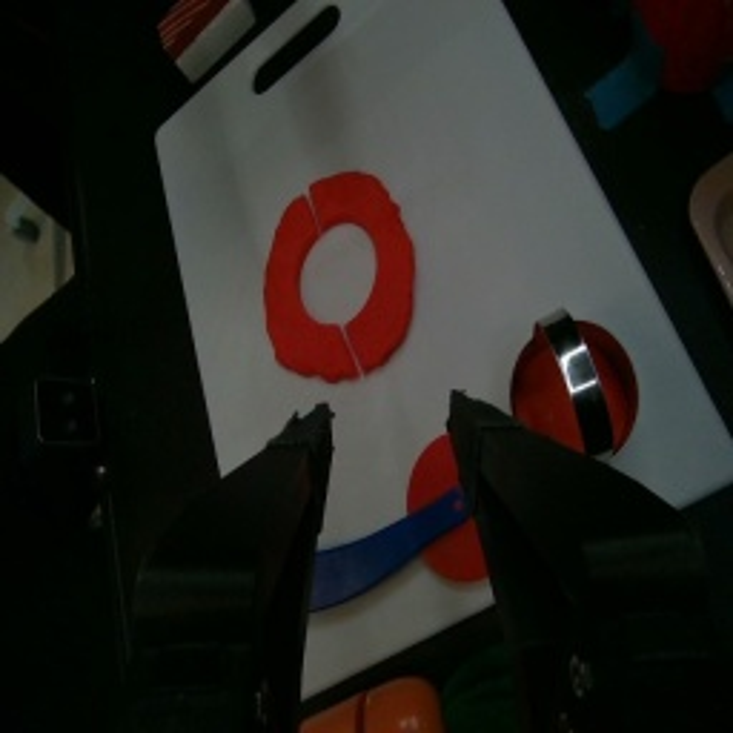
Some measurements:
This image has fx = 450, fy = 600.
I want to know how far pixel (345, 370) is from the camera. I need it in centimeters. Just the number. 29.5
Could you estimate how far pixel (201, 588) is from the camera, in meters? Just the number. 0.071
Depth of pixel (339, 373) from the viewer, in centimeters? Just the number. 29.6
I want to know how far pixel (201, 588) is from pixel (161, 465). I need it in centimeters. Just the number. 30.7
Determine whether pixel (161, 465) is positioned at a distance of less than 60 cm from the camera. Yes.
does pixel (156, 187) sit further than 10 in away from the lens Yes.
